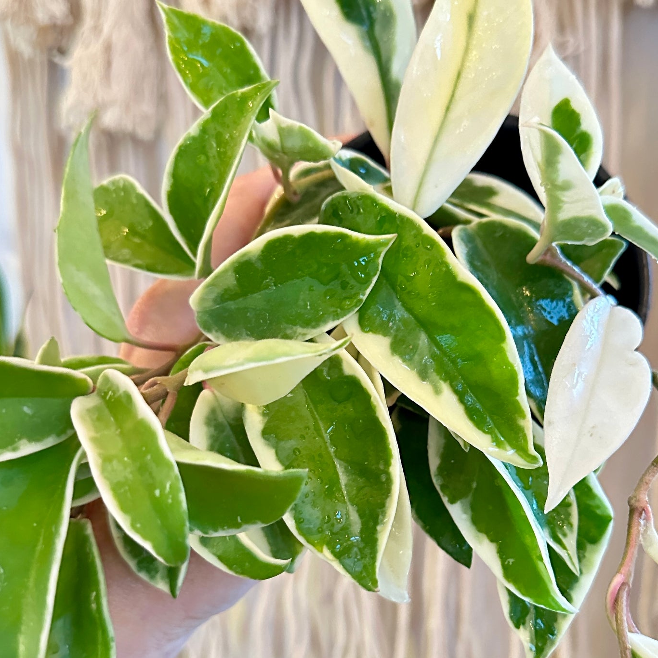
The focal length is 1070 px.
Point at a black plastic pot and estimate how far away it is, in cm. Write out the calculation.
Location: (518, 176)
Edges: (359, 135), (649, 279)
Apparent span = sqrt((649 - 359)^2 + (279 - 135)^2) = 324 px
Actual span ≈ 10.6 cm
Distance from the camera = focal length * actual span / apparent span = 1070 * 10.6 / 324 = 35.0 cm
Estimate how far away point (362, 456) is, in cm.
27.2
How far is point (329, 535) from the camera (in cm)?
26.9
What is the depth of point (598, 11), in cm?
50.6
